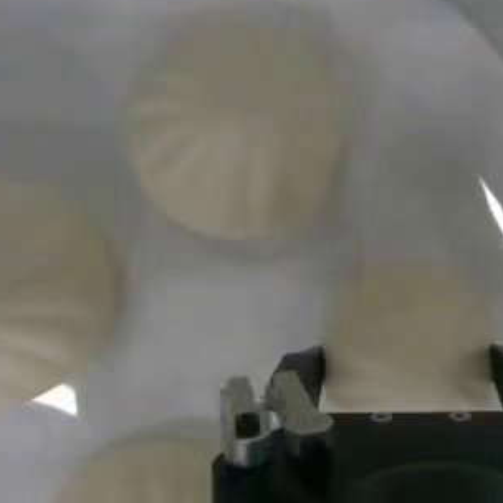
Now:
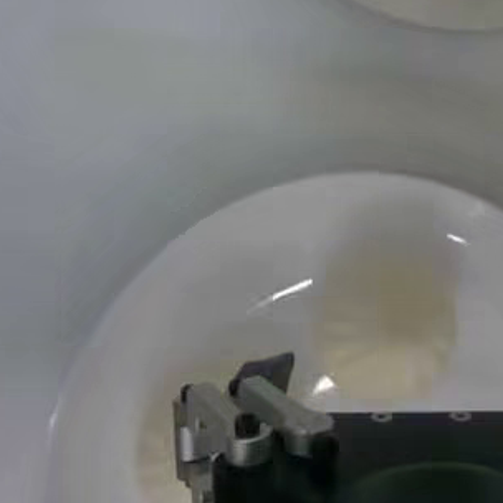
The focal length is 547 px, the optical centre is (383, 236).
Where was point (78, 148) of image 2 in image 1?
out of view
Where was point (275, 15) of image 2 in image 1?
out of view
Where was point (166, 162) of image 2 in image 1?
out of view
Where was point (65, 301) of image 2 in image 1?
out of view
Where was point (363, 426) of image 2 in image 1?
on the gripper
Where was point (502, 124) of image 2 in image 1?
out of view
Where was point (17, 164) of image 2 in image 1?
out of view
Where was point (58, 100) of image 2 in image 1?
out of view
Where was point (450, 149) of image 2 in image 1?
out of view
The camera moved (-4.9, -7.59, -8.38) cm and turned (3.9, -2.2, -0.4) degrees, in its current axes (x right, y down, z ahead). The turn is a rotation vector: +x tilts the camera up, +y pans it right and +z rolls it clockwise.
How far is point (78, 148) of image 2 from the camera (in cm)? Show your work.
Match in image 1: out of view, so can't triangulate
Estimated depth ≈ 27.2 cm
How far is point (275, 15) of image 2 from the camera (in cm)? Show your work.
Match in image 1: out of view, so can't triangulate
Estimated depth ≈ 29.8 cm
